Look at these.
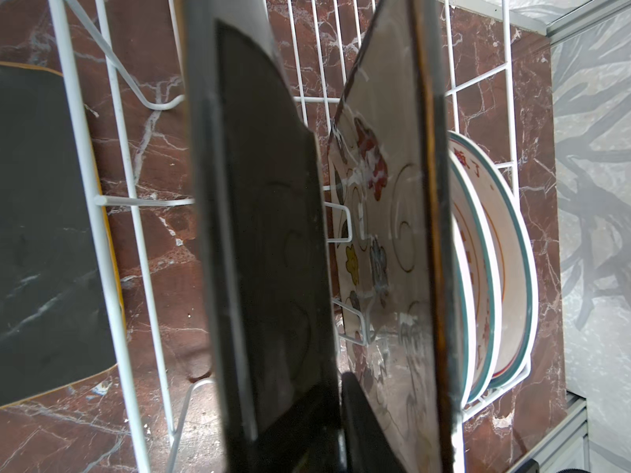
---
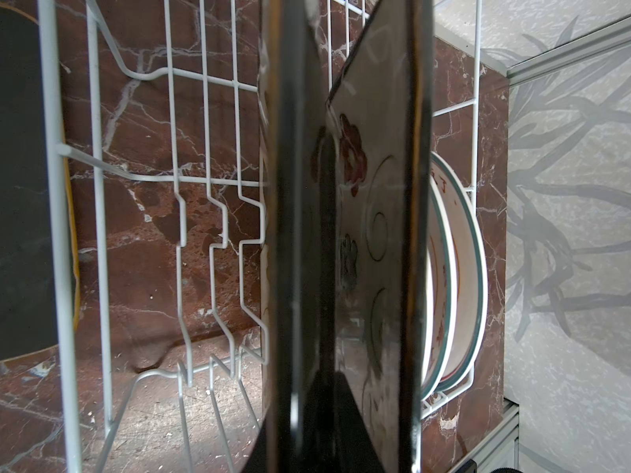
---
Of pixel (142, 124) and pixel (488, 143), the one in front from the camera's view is pixel (142, 124).
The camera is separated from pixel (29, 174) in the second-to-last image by 182 mm.
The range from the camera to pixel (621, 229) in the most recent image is 497 mm.
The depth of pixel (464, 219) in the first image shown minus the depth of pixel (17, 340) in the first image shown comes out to -45 mm.
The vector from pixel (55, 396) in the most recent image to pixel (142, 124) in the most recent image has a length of 201 mm.
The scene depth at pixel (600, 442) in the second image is 537 mm.
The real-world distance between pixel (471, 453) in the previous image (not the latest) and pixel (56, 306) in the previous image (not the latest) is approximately 556 mm.
